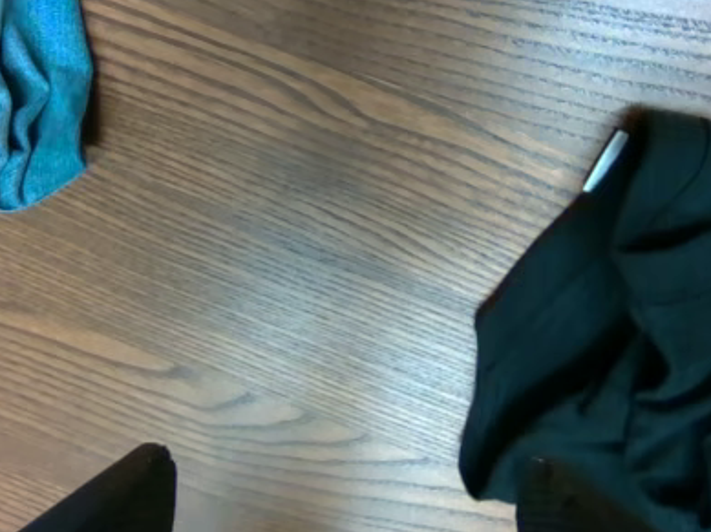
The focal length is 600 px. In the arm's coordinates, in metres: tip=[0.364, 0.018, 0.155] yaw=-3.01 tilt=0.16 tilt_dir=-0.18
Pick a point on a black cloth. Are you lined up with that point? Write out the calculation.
Black cloth: pixel (704, 326)
Where the gripper would land: (409, 194)
Offset right in the image: about 0.120 m
Offset up in the image: about -0.044 m
Image right, in the arm's axes = (cos(yaw), sin(yaw)) = (cos(-3.01), sin(-3.01)) = (-0.991, -0.131)
Image up, in the arm's axes = (-sin(yaw), cos(yaw)) = (0.131, -0.991)
Move = offset right * image right + offset up * image up = 0.120 * (-0.991, -0.131) + (-0.044) * (0.131, -0.991) = (-0.125, 0.028) m
Goal = tip + move = (0.364, 0.018) + (-0.125, 0.028) = (0.239, 0.046) m
Length of the move = sqrt((-0.125)^2 + 0.028^2) = 0.128 m
Lined up (within 0.02 m)? 0.128 >= 0.02, so no
